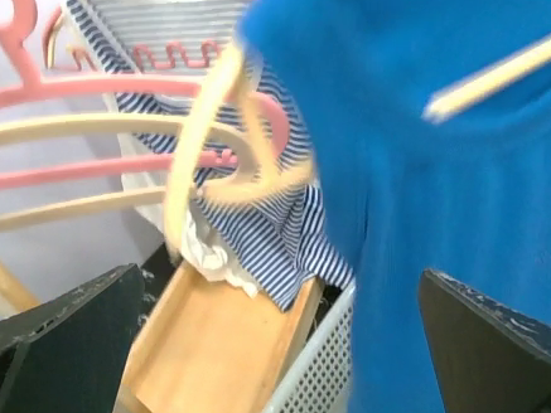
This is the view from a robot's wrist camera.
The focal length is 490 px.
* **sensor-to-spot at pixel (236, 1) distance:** 52.7 cm.
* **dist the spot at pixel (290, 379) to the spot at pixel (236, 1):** 42.6 cm.
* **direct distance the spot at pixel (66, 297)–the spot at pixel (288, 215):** 60.9 cm.
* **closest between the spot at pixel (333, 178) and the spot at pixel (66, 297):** The spot at pixel (66, 297).
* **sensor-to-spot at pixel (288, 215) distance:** 71.8 cm.
